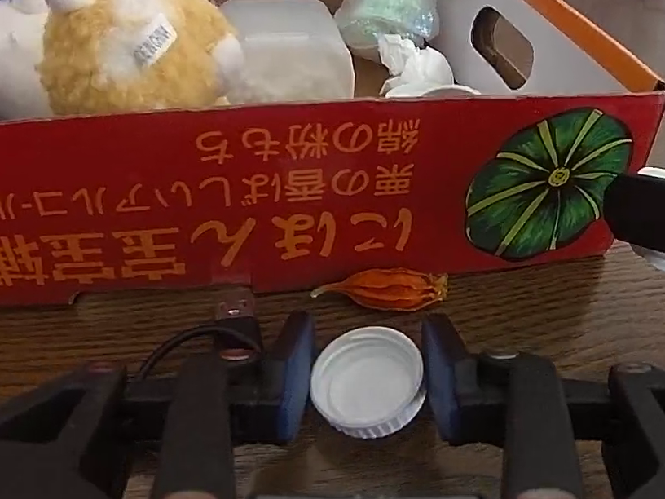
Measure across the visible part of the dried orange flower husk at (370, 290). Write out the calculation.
Actual size ~ 4.3 cm
Opposite edges: (313, 290), (447, 290)
Apparent size = 447 - 313 = 134 px
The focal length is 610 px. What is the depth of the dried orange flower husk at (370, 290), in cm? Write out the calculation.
Distance from the camera = focal length * actual size / apparent size = 610 * 4.3 / 134 = 19.6 cm
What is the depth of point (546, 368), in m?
0.096
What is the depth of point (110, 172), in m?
0.150
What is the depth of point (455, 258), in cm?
20.0
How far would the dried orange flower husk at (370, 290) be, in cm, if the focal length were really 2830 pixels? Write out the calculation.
Distance from the camera = focal length * actual size / apparent size = 2830 * 4.3 / 134 = 90.8 cm
